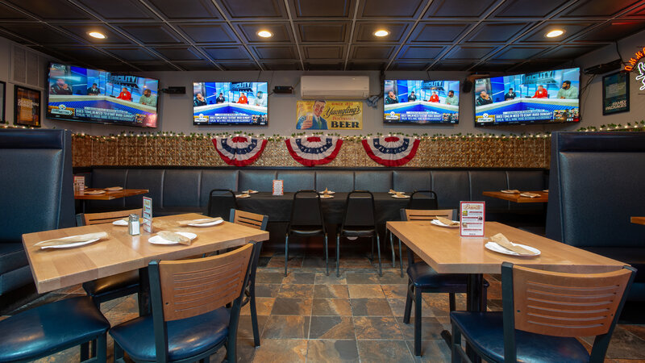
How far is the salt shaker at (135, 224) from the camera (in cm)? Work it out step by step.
Edges: (134, 213), (134, 235)
Actual size ≈ 12.5 cm
Apparent size = 235 - 213 = 22 px
Focal length ≈ 280 px
Distance = focal length · actual size / apparent size = 280 · 12.5 / 22 = 159.1 cm
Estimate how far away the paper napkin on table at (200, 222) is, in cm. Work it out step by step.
Edges: (179, 225), (223, 220)
Actual size ≈ 30.4 cm
Apparent size = √((223 - 179)² + (225 - 220)²) = 44 px
Distance = focal length · actual size / apparent size = 280 · 30.4 / 44 = 193.5 cm
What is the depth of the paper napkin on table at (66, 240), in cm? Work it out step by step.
Edges: (34, 245), (108, 235)
Actual size ≈ 36.4 cm
Apparent size = √((108 - 34)² + (245 - 235)²) = 75 px
Distance = focal length · actual size / apparent size = 280 · 36.4 / 75 = 135.9 cm
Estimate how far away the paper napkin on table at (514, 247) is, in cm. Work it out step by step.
Edges: (494, 234), (531, 255)
Actual size ≈ 20.4 cm
Apparent size = √((531 - 494)² + (255 - 234)²) = 43 px
Distance = focal length · actual size / apparent size = 280 · 20.4 / 43 = 132.8 cm
